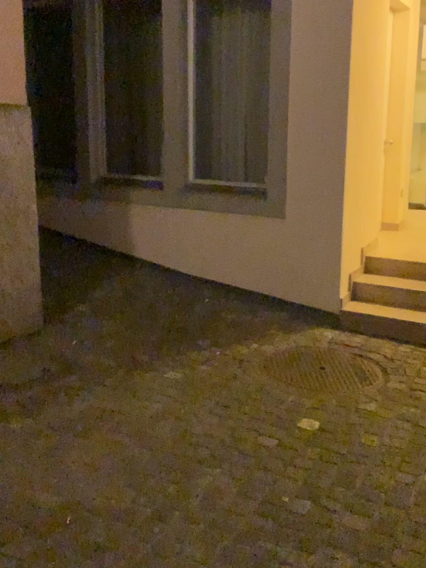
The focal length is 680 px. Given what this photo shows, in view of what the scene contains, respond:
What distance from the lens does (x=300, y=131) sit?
471cm

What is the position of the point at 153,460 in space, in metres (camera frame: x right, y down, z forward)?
(-0.24, 0.71, 2.81)

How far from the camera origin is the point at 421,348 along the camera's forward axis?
4.28 meters

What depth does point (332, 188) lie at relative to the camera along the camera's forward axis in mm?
4674

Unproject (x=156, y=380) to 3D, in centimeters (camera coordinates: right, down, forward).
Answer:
(-30, 51, 365)

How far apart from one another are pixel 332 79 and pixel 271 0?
763mm

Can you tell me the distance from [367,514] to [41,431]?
4.59 ft

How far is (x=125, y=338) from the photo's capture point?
167 inches

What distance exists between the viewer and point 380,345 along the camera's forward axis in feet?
14.2

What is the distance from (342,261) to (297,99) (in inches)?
47.1

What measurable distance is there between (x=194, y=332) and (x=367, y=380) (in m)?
1.18

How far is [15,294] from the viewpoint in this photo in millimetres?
4238

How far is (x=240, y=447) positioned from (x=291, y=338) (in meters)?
1.52

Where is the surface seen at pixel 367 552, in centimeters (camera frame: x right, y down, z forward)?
(51, 89, 233)

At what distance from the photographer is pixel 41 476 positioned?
2.64 metres

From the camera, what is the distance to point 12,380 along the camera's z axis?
3561 millimetres

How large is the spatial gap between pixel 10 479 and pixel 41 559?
19.3 inches

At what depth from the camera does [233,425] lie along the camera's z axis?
317 cm
